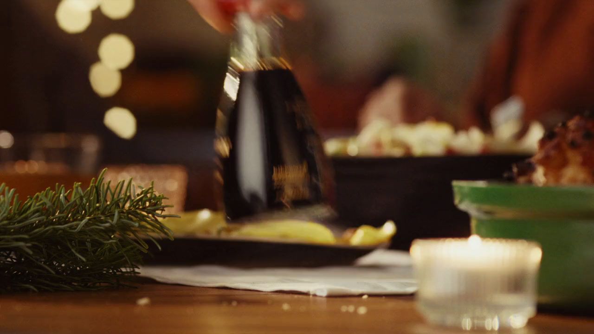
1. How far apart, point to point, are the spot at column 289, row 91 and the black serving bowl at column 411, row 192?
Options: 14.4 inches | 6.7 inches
6.7 inches
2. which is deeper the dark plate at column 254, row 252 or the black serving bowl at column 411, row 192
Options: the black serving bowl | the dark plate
the black serving bowl
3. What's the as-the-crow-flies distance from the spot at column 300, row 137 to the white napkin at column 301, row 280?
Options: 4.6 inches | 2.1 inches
4.6 inches
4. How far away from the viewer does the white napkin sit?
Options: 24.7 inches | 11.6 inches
24.7 inches
